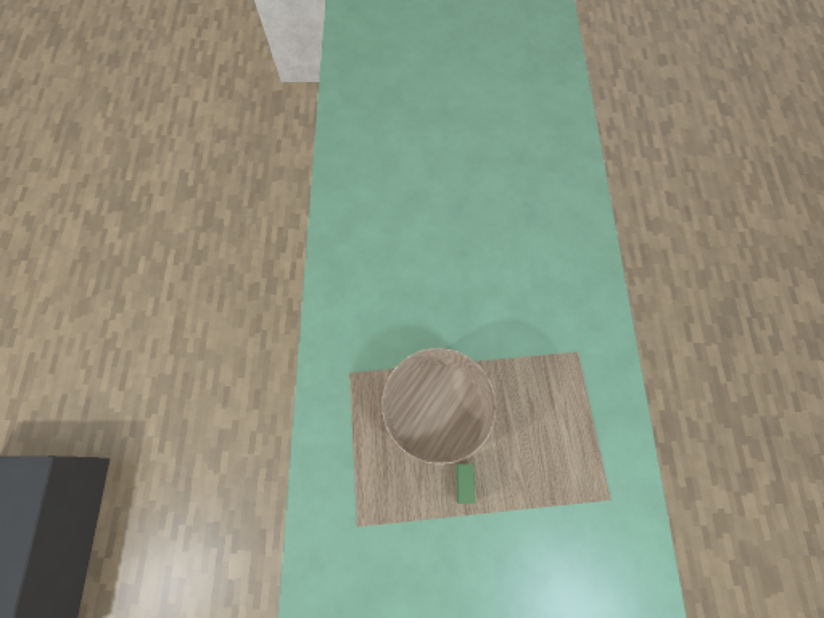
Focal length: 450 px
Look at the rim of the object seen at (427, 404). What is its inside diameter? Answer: 18.7 cm
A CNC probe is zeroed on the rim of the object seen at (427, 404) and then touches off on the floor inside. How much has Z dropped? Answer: 8.1 cm
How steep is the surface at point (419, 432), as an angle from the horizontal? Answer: 0 deg
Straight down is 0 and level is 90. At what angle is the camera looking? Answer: 20 deg
